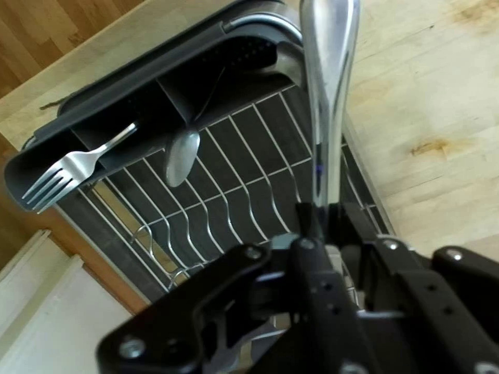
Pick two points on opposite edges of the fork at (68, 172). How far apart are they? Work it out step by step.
True span ≈ 14.2 cm
Edge pixels: (23, 206), (135, 123)
Apparent span = √((135 − 23)² + (206 − 123)²) = 139 px
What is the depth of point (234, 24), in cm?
29.1
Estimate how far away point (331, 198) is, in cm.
16.0
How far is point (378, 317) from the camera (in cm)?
9.6
